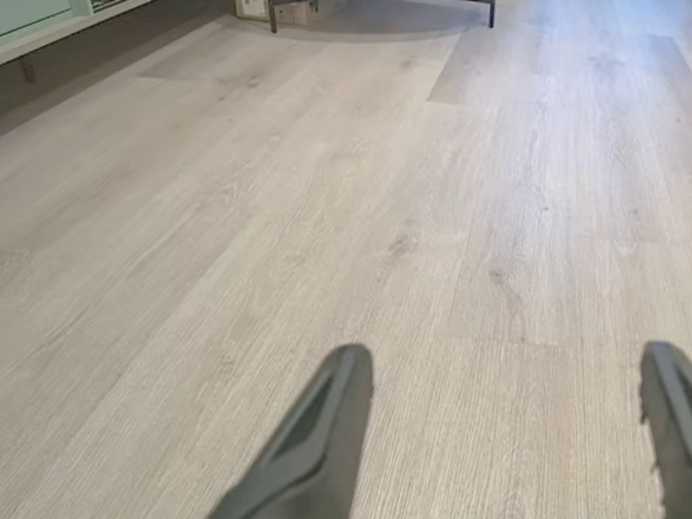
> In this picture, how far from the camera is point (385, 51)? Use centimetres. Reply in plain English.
In this image, the depth of point (385, 51) is roughly 206.2 centimetres.
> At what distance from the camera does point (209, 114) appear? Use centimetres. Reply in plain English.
In camera coordinates, point (209, 114) has a depth of 166.4 centimetres.
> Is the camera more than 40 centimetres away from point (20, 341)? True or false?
True
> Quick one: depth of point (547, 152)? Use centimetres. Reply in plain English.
The distance from the camera to point (547, 152) is 141.1 centimetres.
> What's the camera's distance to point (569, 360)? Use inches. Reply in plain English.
The distance between the lens and point (569, 360) is 33.2 inches.
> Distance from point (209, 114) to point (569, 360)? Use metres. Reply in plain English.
From point (569, 360) to point (209, 114) it is 1.107 metres.
